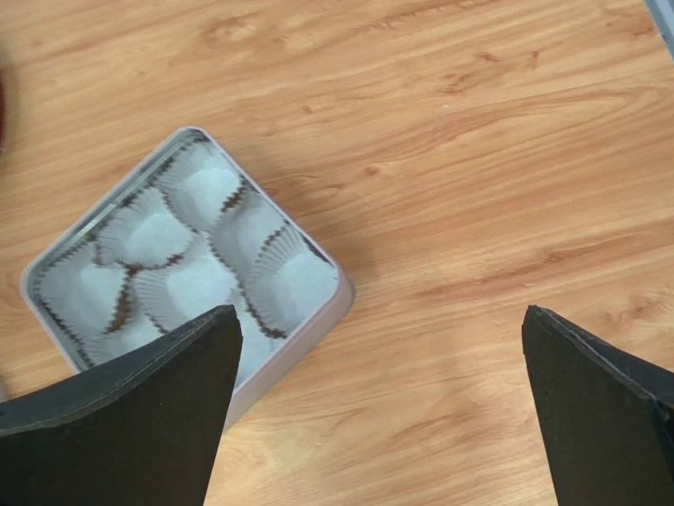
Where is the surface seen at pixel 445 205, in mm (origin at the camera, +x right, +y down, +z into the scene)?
(87, -38, 406)

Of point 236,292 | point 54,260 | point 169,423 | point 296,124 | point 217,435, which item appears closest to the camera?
point 169,423

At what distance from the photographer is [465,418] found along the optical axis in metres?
0.362

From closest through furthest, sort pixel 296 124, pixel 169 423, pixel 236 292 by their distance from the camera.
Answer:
pixel 169 423 → pixel 236 292 → pixel 296 124

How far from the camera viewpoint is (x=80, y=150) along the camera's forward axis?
1.615 feet

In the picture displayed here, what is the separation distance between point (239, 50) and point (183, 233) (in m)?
0.190

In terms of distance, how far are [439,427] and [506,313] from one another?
0.316 feet

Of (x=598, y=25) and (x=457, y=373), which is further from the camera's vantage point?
(x=598, y=25)

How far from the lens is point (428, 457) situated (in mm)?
360

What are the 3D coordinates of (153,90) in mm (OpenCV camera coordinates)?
(-168, -150, 494)

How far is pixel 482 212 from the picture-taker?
0.399 meters

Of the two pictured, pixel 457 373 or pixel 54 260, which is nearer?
pixel 457 373

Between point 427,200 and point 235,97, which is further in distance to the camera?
point 235,97

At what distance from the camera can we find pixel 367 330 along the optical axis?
39.4 cm

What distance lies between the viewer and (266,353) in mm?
375

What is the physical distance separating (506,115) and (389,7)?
0.494 ft

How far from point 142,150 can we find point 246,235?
0.154 m

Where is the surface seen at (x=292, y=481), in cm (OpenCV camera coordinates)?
(-3.2, 16.6, 37.6)

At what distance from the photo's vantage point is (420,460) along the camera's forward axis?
0.361 m

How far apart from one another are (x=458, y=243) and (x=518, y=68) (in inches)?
6.35

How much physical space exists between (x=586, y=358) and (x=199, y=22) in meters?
0.503

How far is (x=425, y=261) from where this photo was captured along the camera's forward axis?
0.398 m

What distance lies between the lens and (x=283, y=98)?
463mm
